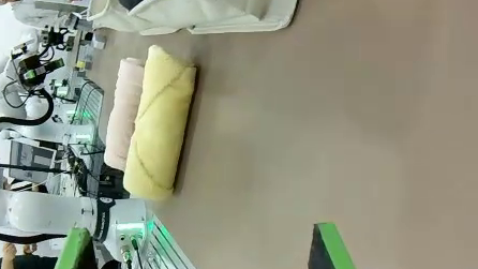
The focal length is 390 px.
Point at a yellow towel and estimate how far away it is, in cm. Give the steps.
Position in the image: (169, 78)
Opposite edges: (146, 199), (173, 58)
Size in pixels = √((173 − 146)² + (199 − 58)²) = 144 px
Real size ≈ 21.3 cm
Depth = focal length × real size ÷ size in pixels = 390 × 21.3 ÷ 144 = 57.7 cm
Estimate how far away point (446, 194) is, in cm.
21.9
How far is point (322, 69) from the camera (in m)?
0.346
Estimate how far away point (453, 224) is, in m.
0.211
